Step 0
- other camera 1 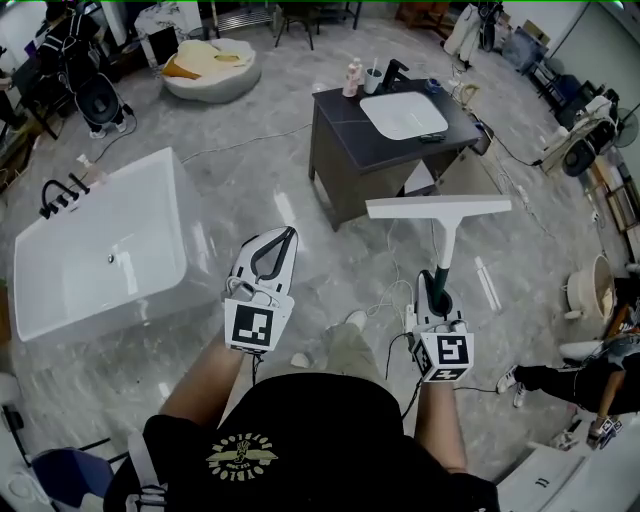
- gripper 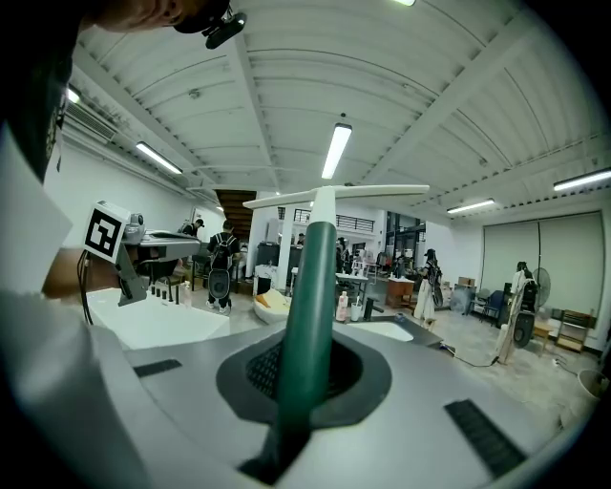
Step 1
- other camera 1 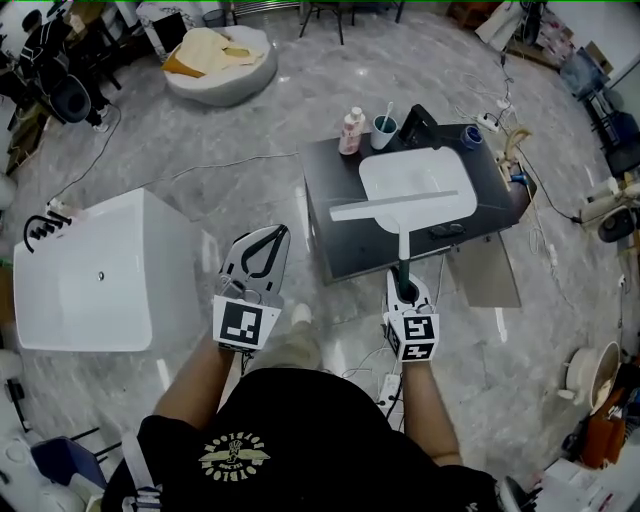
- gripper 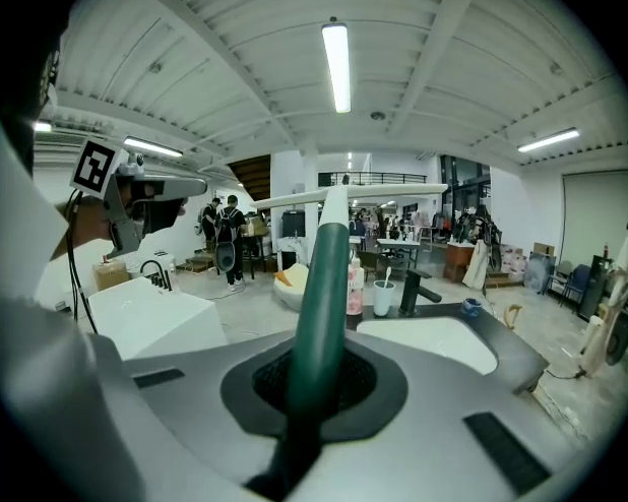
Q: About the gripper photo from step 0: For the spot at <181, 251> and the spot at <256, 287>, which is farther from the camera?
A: The more distant is the spot at <256, 287>.
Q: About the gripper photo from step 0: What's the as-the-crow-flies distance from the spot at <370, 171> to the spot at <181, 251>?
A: Estimated: 3.02 m.
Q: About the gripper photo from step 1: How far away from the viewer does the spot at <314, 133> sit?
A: 2.65 m.
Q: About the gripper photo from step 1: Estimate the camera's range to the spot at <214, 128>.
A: Somewhere near 2.10 m.
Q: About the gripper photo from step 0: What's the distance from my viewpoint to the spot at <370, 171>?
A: 2.43 m or so.
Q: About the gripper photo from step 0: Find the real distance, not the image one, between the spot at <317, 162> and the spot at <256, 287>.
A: The distance is about 2.78 m.
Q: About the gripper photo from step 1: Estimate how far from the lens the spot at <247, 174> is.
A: I'd estimate 3.91 m.
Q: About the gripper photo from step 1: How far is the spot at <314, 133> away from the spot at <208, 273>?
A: About 3.81 m apart.
